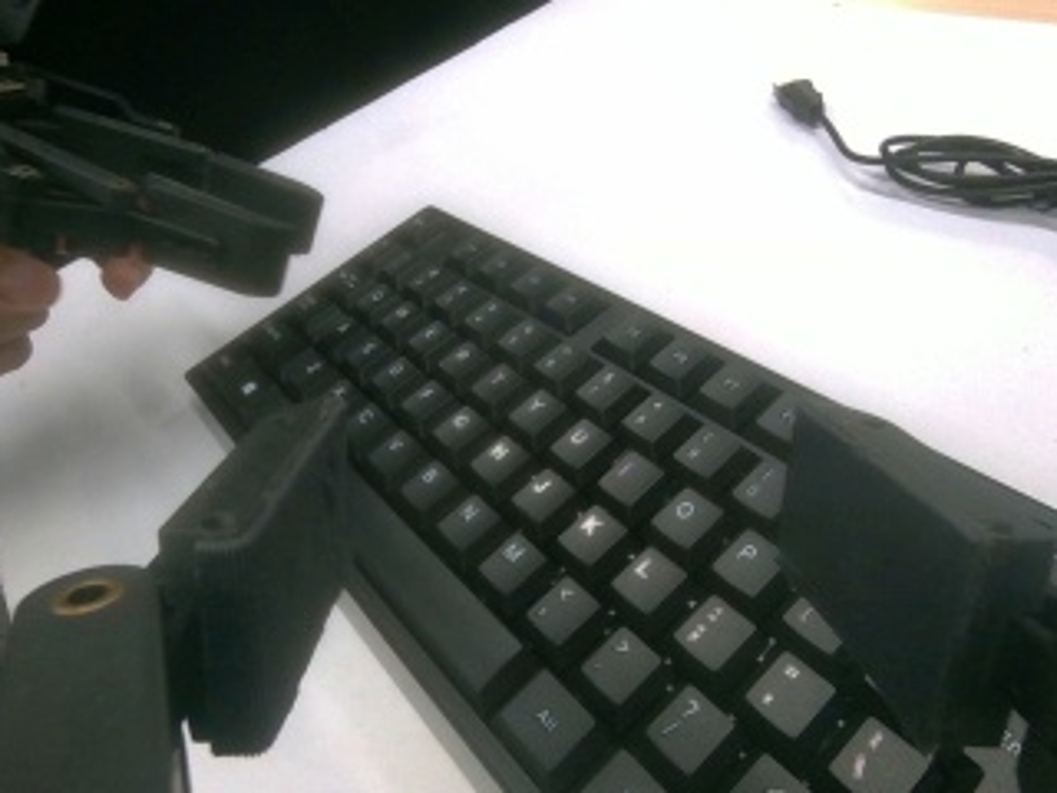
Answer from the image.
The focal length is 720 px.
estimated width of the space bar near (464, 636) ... 0.016 m
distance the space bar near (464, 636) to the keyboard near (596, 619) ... 0.032 m
